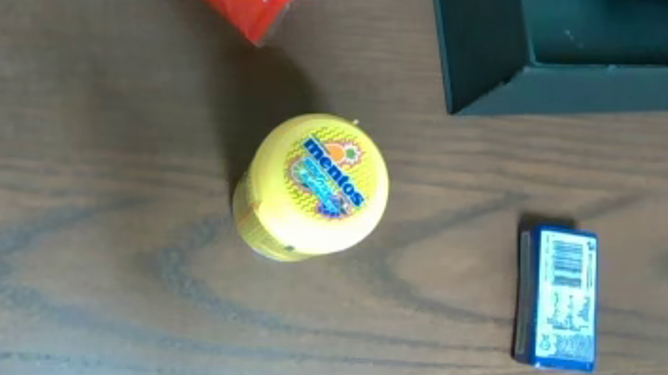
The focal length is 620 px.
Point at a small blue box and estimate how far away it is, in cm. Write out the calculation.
Pixel: (557, 250)
Endpoints: (553, 368), (561, 228)
Span in pixels = sqrt((561 - 553)^2 + (368 - 228)^2) = 140 px
Physical span: about 7.5 cm
Depth = focal length * physical span / span in pixels = 620 * 7.5 / 140 = 33.2 cm
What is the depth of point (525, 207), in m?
0.360
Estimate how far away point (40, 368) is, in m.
0.295
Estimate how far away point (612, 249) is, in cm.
36.8
